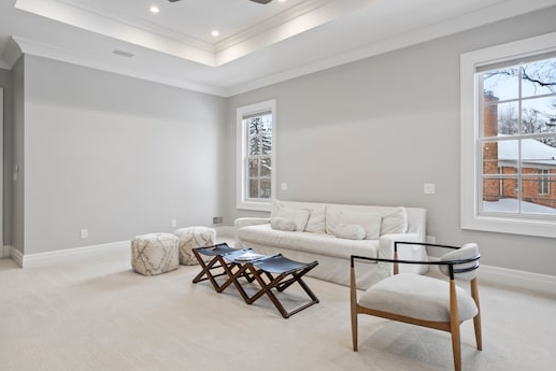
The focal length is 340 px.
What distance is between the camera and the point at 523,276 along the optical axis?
3.50m

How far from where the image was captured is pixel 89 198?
513cm

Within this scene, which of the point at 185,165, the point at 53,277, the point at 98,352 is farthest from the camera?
the point at 185,165

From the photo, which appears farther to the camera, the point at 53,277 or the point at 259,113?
the point at 259,113

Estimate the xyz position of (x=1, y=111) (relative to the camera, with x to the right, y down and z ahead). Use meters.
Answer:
(-4.11, -1.11, 5.08)

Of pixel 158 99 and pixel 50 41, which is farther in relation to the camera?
pixel 158 99

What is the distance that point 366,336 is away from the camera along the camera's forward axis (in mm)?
2493

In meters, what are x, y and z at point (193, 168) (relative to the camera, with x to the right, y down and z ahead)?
(-1.59, -0.33, 6.40)

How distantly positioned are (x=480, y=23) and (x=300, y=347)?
3.81 m

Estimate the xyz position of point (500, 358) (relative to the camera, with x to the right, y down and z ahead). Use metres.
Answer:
(1.42, 1.10, 2.18)

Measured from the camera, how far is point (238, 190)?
22.0 feet

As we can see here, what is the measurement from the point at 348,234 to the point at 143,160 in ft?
12.0

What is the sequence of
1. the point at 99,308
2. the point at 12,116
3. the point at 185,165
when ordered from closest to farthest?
the point at 99,308 < the point at 12,116 < the point at 185,165

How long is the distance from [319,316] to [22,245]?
4.20m

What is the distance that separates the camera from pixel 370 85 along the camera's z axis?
4666mm

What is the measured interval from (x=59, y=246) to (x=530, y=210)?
19.4 ft

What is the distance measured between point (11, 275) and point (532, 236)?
19.3 feet

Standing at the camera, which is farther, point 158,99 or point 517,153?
point 158,99

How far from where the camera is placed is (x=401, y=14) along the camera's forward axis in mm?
3729

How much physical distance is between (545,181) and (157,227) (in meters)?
5.45

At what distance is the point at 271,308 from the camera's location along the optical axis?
3.07 metres

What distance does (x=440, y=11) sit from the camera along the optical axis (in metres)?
3.67

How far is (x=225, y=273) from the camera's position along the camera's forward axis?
3.67 m
